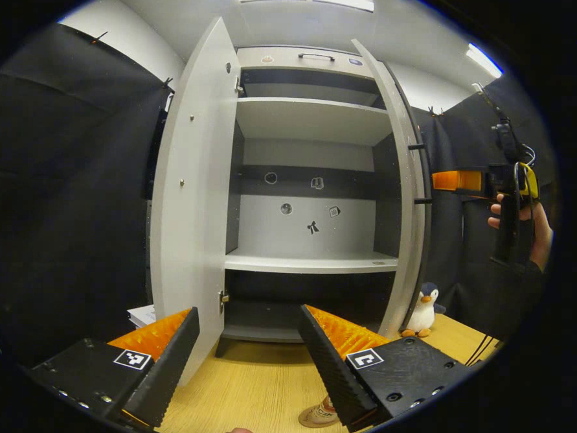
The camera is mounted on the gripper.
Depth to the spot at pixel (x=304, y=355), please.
About 18.1 in
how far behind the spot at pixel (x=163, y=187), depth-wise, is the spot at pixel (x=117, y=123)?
About 15.9 in
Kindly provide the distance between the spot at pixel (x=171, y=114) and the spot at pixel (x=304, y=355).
About 26.0 in
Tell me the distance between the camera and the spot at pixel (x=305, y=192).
About 26.7 in
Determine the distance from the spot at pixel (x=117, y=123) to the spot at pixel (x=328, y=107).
About 32.8 in
